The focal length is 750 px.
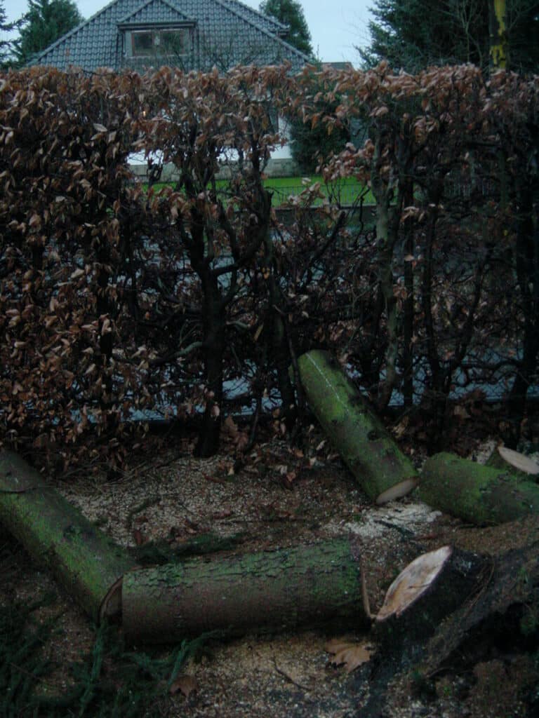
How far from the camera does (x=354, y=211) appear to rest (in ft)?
18.2

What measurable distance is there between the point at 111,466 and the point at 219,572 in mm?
2021

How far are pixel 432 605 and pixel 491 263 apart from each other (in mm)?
2682

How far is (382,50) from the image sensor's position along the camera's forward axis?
57.9 feet

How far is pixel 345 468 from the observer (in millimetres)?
5426

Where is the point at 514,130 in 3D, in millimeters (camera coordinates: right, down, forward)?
(1595, -1490, 4902)

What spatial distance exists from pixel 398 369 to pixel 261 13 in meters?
24.5

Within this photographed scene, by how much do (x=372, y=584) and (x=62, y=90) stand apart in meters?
3.49

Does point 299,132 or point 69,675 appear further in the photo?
point 299,132

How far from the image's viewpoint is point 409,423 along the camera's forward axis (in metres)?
5.65

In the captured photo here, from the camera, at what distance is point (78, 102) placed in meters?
4.77

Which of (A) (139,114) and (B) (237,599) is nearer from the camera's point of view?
(B) (237,599)

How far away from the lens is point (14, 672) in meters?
3.30

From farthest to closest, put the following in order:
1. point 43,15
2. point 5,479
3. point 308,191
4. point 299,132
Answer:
point 43,15, point 299,132, point 308,191, point 5,479

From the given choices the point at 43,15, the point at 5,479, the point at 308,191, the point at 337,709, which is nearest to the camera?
the point at 337,709

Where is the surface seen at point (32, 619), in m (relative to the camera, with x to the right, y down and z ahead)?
(-1.19, 1.31, 3.76)

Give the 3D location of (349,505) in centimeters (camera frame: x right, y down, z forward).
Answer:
(54, 98, 502)

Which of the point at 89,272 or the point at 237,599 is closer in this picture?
the point at 237,599

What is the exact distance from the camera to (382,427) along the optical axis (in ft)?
16.8

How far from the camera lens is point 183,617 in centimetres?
347

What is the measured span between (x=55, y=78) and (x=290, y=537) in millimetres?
3241

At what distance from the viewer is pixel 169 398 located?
5453mm

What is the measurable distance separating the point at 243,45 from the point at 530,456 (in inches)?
798
